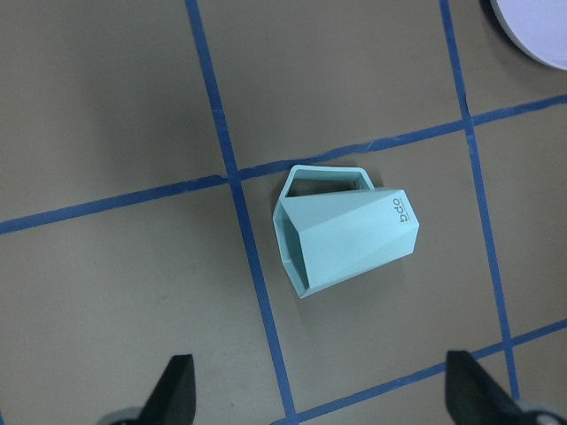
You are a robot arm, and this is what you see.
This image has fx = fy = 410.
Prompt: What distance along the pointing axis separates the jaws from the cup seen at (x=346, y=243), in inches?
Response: 6.2 in from the fingertips.

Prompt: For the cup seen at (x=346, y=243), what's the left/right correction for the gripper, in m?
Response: 0.035 m to the right, approximately.

